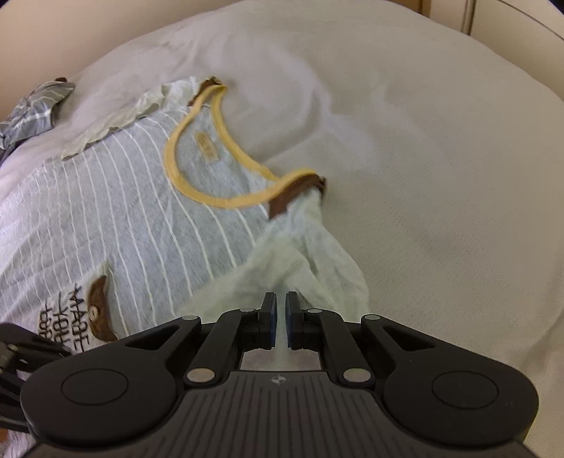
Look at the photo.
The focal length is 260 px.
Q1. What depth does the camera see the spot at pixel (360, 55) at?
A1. 14.2 inches

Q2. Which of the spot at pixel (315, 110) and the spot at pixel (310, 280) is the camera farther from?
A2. the spot at pixel (315, 110)

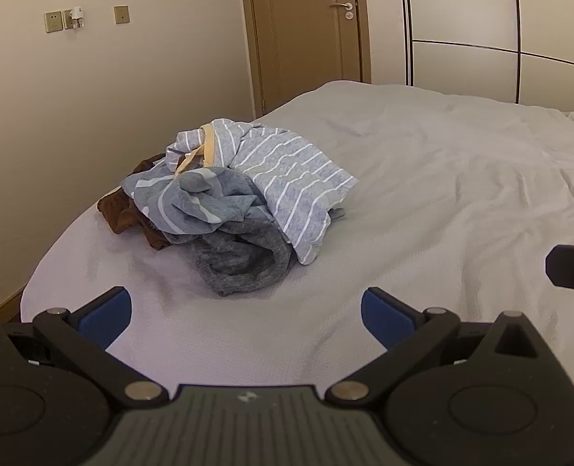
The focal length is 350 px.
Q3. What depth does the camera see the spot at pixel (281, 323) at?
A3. 11.8 inches

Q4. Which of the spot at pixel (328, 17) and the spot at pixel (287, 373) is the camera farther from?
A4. the spot at pixel (328, 17)

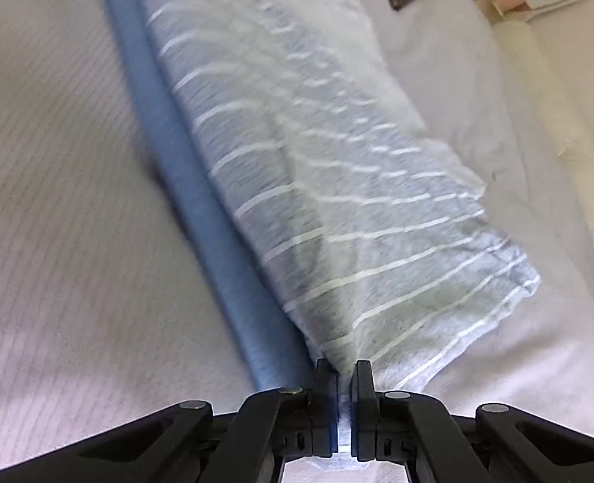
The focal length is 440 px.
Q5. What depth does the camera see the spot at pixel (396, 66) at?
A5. 16.2 inches

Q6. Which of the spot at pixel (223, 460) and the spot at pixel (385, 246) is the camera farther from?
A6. the spot at pixel (385, 246)

